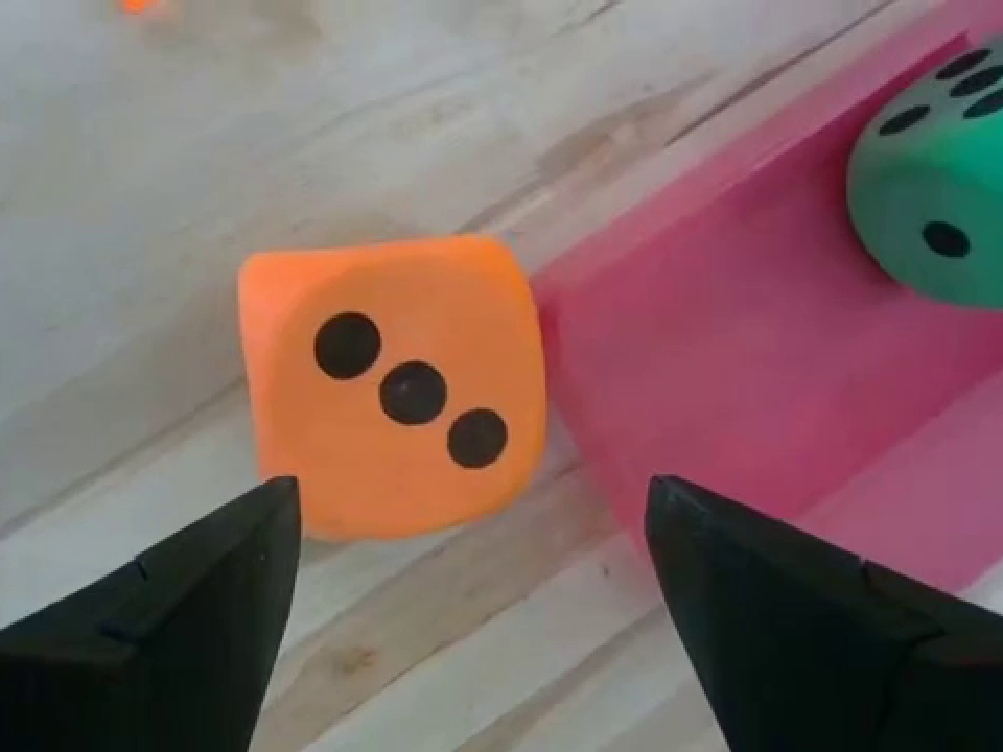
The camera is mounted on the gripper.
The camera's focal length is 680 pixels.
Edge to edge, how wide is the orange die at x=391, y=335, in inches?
3.0 inches.
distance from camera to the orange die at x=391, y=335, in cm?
17.4 centimeters.
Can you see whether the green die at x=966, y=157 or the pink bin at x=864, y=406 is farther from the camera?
The pink bin.
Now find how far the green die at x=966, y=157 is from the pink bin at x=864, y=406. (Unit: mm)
123 millimeters.
